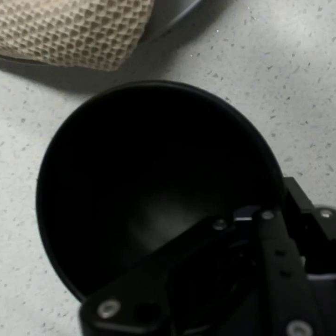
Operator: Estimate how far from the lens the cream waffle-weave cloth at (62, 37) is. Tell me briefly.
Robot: I'd estimate 18.6 cm.
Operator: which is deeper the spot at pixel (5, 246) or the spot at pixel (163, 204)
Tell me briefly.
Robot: I think the spot at pixel (5, 246).
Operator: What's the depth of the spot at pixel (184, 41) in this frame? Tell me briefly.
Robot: The camera is 21.7 cm from the spot at pixel (184, 41).
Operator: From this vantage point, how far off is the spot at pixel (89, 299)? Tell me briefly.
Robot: 9.2 cm from the camera.
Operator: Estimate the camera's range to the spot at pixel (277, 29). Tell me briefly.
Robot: Somewhere near 20.5 cm.
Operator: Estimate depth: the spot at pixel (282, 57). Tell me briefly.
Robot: I'd say 20.5 cm.
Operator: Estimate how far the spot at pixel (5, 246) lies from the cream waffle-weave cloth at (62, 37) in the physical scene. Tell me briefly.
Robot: Estimated: 15.2 cm.
